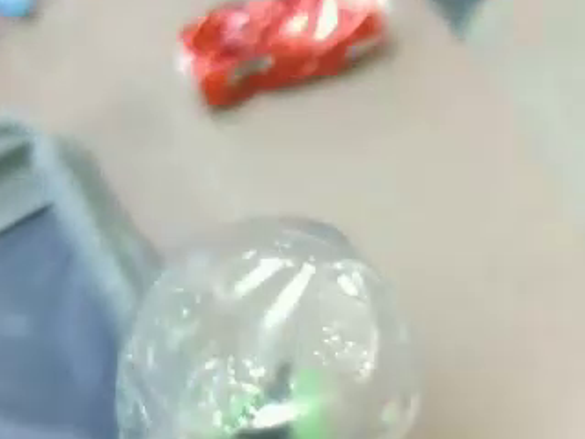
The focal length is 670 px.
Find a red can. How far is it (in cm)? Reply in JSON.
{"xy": [290, 37], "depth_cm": 37.6}
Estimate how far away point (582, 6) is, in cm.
134.8
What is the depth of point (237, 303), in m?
0.10
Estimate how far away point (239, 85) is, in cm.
39.5
